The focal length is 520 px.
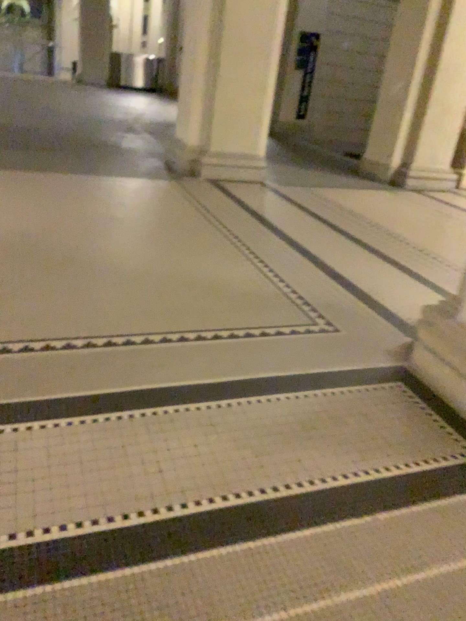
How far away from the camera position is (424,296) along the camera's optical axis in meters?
3.16

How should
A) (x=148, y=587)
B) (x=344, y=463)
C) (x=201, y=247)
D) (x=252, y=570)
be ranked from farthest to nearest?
1. (x=201, y=247)
2. (x=344, y=463)
3. (x=252, y=570)
4. (x=148, y=587)

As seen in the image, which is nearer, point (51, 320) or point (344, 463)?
point (344, 463)

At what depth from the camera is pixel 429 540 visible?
1429 millimetres

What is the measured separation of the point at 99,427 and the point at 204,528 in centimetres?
51

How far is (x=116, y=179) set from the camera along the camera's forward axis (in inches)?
192

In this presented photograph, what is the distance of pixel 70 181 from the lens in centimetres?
461

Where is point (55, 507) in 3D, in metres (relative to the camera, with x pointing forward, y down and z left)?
(1.37, 0.54, 0.46)

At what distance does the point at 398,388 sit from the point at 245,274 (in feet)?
4.14

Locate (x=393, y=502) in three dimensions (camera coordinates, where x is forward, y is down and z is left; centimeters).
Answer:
(155, 59, -48)

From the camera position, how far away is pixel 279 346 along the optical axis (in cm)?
233

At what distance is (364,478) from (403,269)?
7.36ft

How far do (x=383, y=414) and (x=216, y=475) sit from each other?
74cm

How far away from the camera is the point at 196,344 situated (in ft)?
7.41

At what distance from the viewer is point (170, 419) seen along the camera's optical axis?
1.77 meters

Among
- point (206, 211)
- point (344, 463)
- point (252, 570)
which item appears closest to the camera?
point (252, 570)

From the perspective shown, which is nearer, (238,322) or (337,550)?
(337,550)

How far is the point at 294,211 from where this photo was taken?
468cm

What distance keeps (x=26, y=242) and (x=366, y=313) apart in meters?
2.02

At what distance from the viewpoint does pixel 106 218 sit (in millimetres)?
3770

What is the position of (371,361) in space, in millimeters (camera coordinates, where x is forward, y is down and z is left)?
(2301, 255, -615)

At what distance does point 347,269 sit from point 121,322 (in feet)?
5.58

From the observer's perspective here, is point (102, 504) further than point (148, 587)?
Yes
